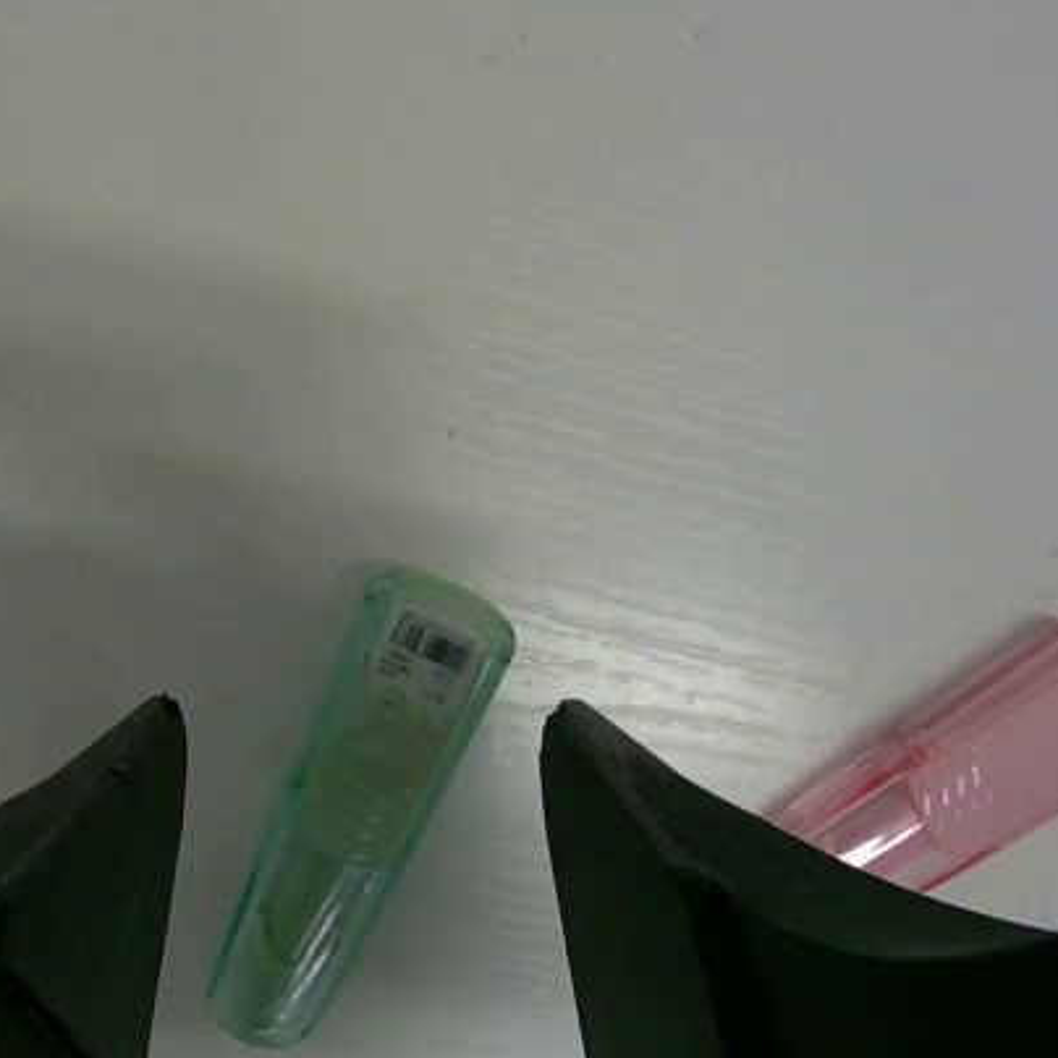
The longest measurement of the green marker at (425,656) is around 8.4cm.
The span of the green marker at (425,656) from edge to edge is 2.4cm.
The camera is separated from the green marker at (425,656) by 17.0cm.
